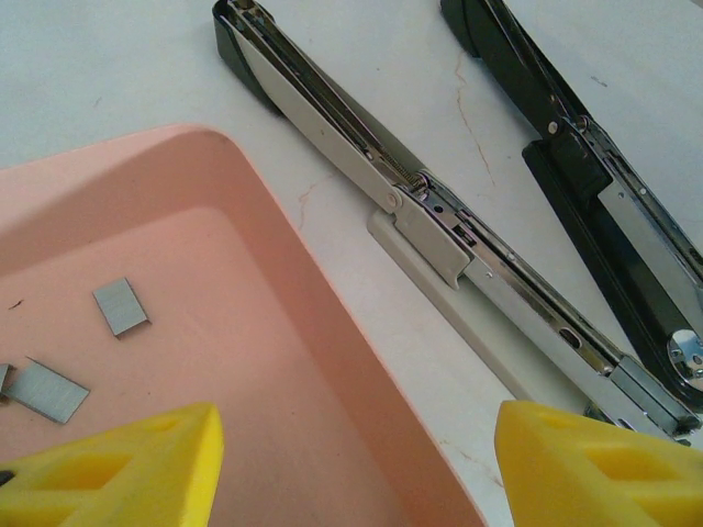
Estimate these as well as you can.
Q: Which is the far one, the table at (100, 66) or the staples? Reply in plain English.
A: Of the pair the table and the staples, the one farther out is the table.
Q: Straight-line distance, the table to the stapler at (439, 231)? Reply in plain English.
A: A straight line from the table to the stapler would be 0.19 m long.
